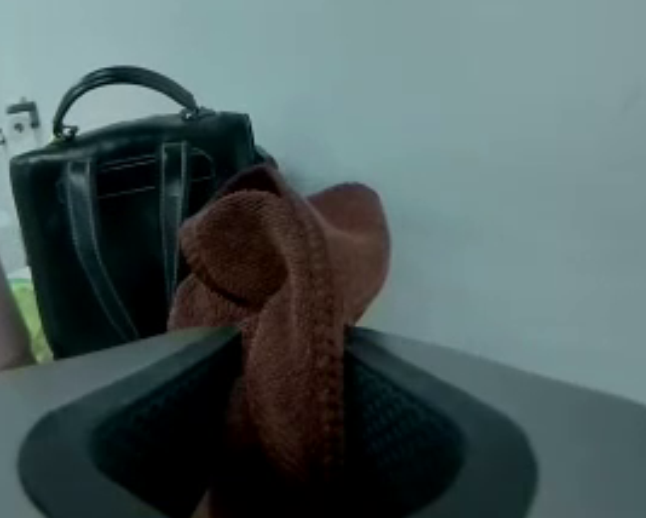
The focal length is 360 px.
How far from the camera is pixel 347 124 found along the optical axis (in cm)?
35.9

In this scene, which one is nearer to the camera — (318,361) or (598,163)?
(318,361)

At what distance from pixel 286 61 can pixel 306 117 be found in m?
0.07

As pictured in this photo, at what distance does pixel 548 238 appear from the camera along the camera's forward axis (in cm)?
29.2

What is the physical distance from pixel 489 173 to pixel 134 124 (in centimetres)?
33.1

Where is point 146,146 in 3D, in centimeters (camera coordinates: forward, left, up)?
(29.7, 16.1, 9.5)

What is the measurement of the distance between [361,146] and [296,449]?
1.019 feet

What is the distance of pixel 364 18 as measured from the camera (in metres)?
0.29

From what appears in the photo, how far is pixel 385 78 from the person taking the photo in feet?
1.02

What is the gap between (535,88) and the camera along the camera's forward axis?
0.800 ft

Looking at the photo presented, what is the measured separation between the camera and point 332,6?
30.3cm

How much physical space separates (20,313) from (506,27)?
1.783 feet

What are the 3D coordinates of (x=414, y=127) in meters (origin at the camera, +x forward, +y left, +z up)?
(0.318, -0.087, 0.117)

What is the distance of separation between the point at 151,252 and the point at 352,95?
0.800 ft

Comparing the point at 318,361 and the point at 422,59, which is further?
the point at 422,59

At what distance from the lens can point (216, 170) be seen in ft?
1.07

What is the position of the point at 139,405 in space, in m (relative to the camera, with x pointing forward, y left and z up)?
(0.074, 0.037, -0.033)

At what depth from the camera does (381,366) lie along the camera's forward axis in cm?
9.2

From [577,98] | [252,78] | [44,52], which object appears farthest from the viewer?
[44,52]

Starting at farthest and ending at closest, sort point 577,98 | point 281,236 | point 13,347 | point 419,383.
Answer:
point 13,347, point 577,98, point 281,236, point 419,383

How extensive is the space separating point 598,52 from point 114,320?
1.415 ft

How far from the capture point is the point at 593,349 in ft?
1.00

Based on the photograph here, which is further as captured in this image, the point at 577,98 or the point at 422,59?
the point at 422,59
